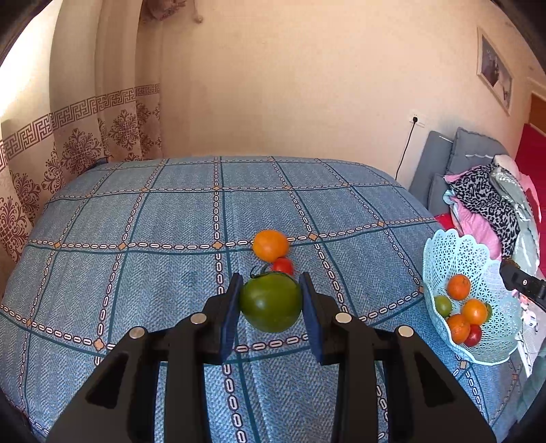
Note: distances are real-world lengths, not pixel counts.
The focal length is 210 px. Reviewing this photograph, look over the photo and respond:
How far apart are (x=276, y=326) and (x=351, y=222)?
0.250m

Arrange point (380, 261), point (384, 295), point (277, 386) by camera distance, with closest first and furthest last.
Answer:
point (277, 386) → point (384, 295) → point (380, 261)

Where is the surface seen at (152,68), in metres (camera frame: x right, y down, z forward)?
(-0.542, -0.716, 0.643)

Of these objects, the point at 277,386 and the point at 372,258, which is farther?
the point at 372,258

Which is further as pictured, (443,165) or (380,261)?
(443,165)

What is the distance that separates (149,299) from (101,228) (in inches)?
5.93

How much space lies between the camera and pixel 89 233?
0.217 m

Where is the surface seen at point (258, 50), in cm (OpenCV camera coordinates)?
(-5.8, -82.8, 74.0)

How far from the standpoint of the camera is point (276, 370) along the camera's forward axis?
0.487 ft

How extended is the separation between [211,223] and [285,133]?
916 millimetres

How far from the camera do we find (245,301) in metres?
0.106

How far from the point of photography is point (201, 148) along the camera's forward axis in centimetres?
101.7

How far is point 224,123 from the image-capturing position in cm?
95.6

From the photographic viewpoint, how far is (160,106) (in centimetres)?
82.8

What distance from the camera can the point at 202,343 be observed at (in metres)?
0.068

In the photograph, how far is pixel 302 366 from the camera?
154 mm

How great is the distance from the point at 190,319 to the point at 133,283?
0.517 feet

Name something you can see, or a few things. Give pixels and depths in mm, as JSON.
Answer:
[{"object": "blue checked bedspread", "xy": [153, 239], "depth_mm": 236}, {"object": "green tomato", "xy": [270, 303], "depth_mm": 101}, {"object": "small red tomato", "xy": [282, 265], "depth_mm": 214}]
